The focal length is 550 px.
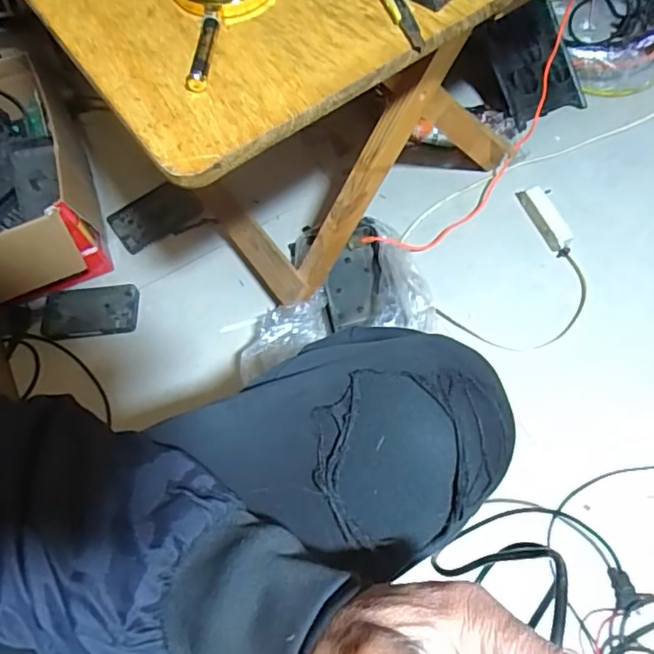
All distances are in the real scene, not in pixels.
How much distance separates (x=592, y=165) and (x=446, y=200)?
28.8cm

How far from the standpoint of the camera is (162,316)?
956 millimetres

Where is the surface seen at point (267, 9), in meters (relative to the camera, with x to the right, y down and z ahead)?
(-0.049, -0.266, 0.437)

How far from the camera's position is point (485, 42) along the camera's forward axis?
1.064 metres

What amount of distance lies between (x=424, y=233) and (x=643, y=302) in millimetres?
373

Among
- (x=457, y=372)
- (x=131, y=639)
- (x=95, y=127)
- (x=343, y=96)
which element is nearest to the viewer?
(x=131, y=639)

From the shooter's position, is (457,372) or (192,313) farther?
(192,313)

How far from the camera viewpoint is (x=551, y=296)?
0.915 metres

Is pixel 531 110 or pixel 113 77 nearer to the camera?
pixel 113 77

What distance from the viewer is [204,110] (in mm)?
397

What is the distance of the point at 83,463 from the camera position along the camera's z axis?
12.03 inches

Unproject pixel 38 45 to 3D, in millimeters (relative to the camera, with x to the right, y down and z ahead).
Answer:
(-524, -515, 967)

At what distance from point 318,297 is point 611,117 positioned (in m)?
0.693

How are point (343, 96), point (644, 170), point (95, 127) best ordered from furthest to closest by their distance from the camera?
point (95, 127) → point (644, 170) → point (343, 96)

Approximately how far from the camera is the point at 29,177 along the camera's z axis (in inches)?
34.93

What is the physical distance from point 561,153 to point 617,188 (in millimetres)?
119

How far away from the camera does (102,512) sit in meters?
0.292

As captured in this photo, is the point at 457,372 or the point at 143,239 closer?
the point at 457,372

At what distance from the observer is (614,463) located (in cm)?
82.5

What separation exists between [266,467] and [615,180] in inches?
36.41

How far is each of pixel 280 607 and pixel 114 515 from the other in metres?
0.095

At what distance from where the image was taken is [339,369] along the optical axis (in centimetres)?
36.8

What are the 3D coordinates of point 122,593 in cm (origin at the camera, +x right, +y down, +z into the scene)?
(-9.3, 12.0, 27.3)
